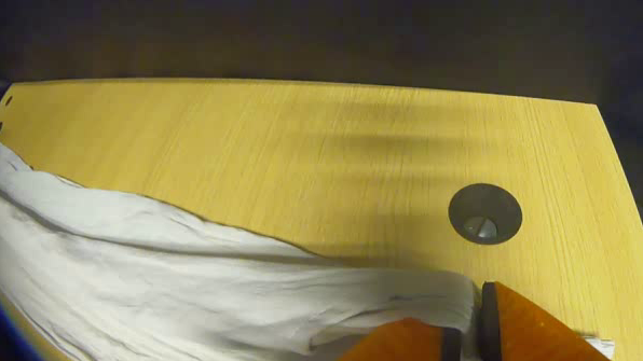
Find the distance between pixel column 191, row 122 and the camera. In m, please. 0.342 m
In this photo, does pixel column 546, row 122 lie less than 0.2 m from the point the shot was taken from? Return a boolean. False
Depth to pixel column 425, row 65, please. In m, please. 0.262 m
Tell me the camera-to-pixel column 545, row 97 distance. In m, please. 0.268 m
